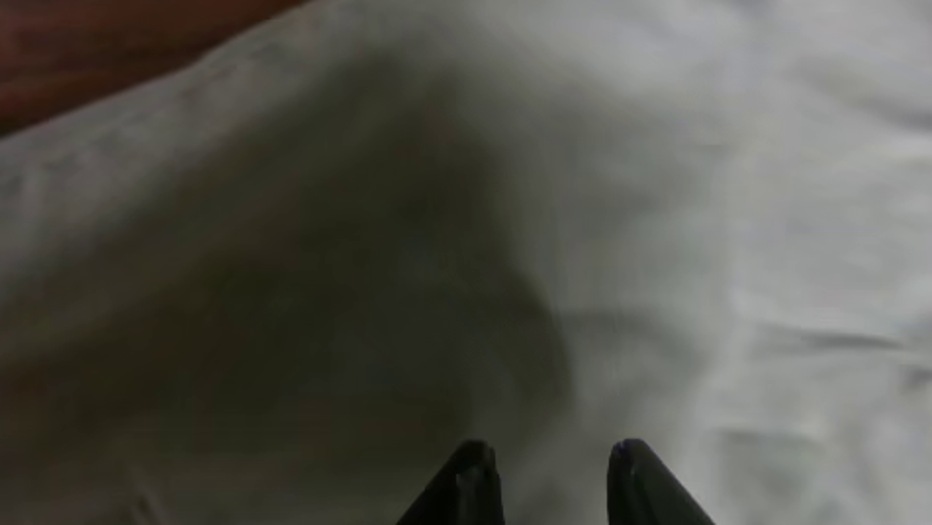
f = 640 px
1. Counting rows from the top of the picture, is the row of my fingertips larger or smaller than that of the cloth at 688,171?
larger
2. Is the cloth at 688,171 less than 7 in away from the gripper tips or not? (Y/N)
Y
